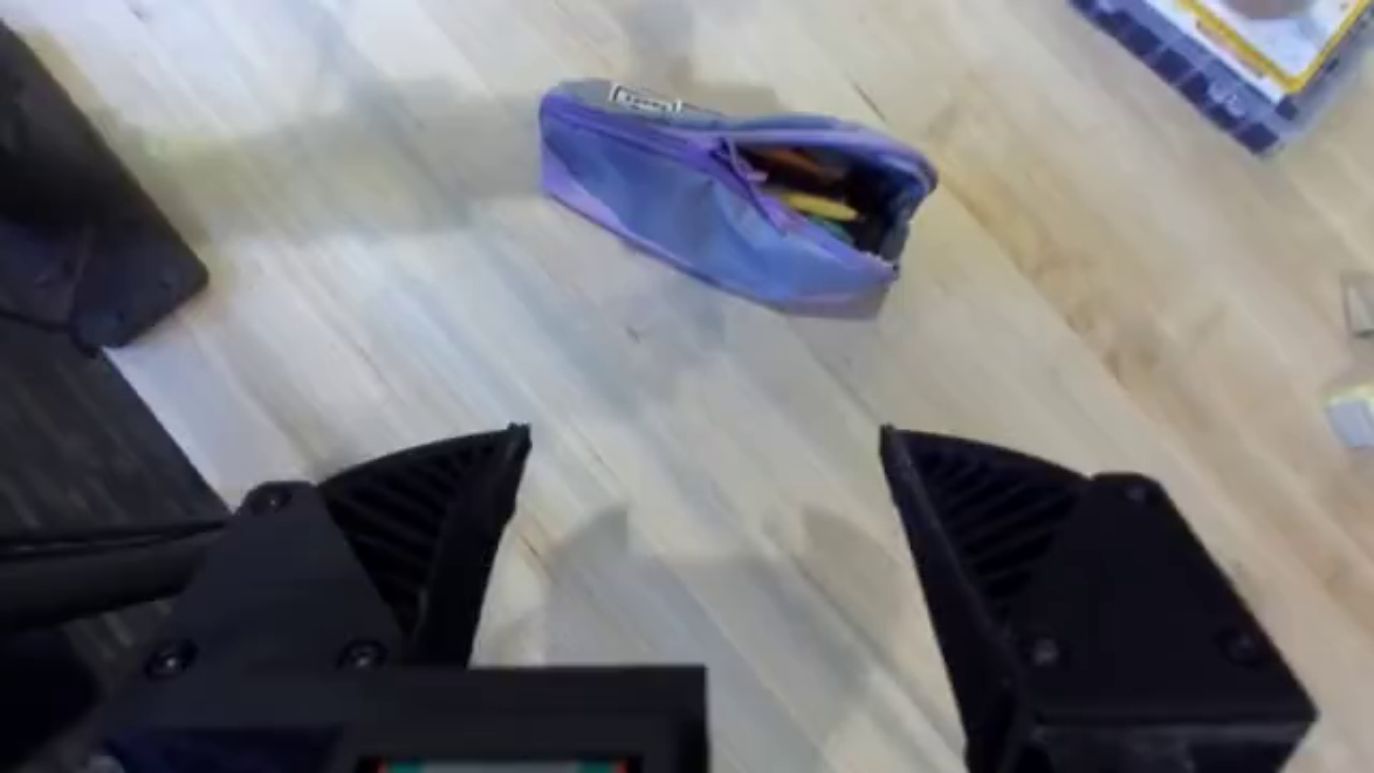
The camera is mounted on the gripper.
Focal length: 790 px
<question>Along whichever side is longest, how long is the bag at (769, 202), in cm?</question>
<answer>21.1 centimetres.</answer>
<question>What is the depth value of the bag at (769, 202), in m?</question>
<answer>0.403 metres.</answer>
